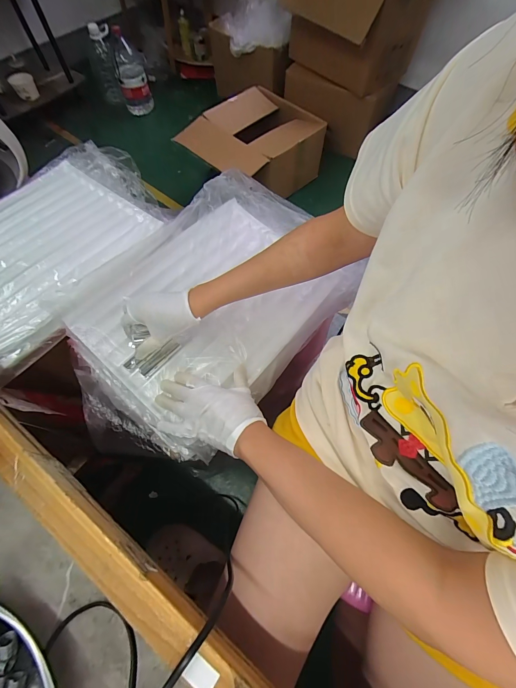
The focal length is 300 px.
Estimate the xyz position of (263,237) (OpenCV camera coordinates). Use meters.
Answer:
(0.012, -0.222, 0.619)

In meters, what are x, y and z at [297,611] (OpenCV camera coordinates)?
(0.042, 0.284, 0.315)

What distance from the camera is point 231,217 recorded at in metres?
0.63

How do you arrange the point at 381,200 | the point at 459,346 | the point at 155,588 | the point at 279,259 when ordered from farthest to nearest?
1. the point at 279,259
2. the point at 381,200
3. the point at 155,588
4. the point at 459,346

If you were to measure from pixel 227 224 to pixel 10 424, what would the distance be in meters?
0.50

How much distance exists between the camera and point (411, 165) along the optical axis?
8.89 inches

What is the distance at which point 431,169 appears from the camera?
0.20 m

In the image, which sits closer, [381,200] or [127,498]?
[381,200]

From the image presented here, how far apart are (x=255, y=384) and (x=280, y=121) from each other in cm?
133.1

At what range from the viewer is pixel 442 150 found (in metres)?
0.19

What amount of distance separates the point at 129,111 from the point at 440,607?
2.43m

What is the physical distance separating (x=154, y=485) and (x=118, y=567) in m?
0.71

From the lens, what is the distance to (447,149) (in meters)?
0.19

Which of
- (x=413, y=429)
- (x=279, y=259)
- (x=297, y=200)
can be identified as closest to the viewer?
(x=413, y=429)

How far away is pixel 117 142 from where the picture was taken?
1.95m

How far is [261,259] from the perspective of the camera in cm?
43.9

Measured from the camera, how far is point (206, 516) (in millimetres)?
840

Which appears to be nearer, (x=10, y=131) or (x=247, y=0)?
(x=10, y=131)

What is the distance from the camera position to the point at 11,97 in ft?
5.43

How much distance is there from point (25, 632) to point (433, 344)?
0.37 meters

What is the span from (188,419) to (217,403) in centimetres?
4.7

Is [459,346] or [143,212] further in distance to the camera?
[143,212]

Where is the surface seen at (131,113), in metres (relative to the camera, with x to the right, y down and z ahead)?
(-0.774, -1.406, 1.817)
